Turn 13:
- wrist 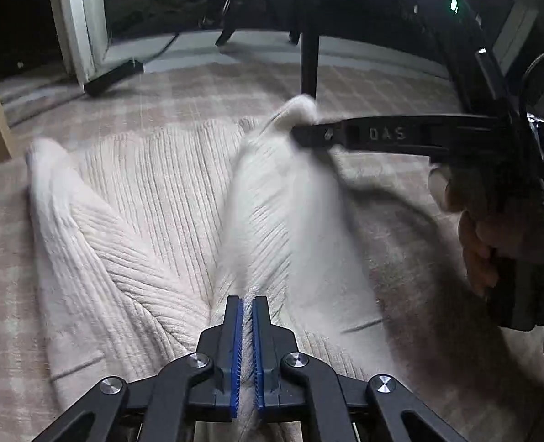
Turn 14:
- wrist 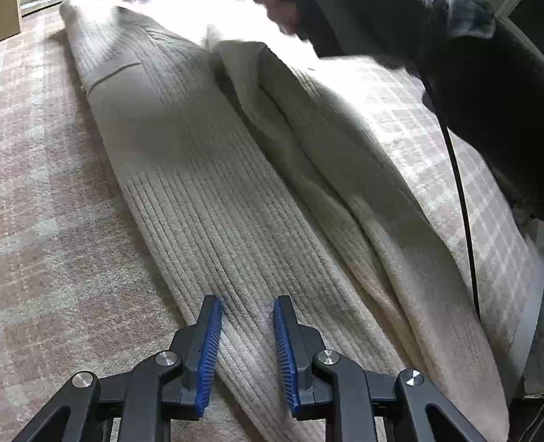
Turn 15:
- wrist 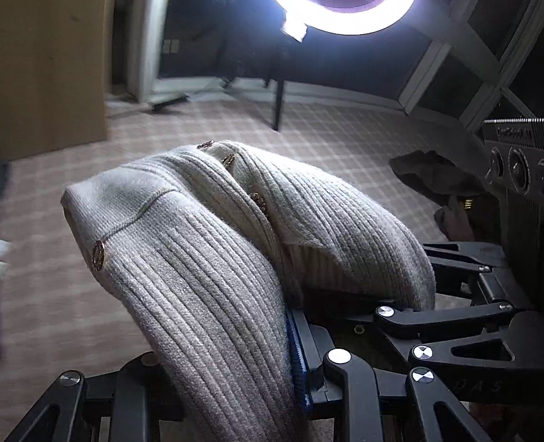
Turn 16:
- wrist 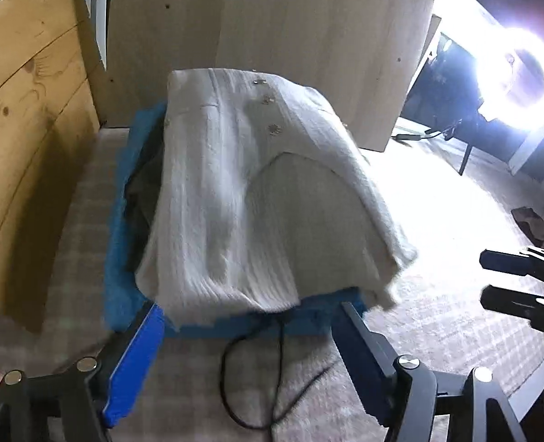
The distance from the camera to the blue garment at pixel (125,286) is 20 cm.
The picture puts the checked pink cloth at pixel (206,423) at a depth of 20 cm.
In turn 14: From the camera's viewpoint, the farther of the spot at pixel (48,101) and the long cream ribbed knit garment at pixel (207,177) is the spot at pixel (48,101).
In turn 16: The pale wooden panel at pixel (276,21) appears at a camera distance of 36 cm.
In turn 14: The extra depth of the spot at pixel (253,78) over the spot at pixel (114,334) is 4 cm.
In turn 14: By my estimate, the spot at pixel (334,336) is 14 cm from the camera.
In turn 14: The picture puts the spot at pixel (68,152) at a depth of 17 cm.
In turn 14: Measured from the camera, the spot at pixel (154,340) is 14 cm away.
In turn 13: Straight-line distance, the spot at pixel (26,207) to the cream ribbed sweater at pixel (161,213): 15 cm.
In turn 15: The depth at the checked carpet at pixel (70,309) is 23 cm.
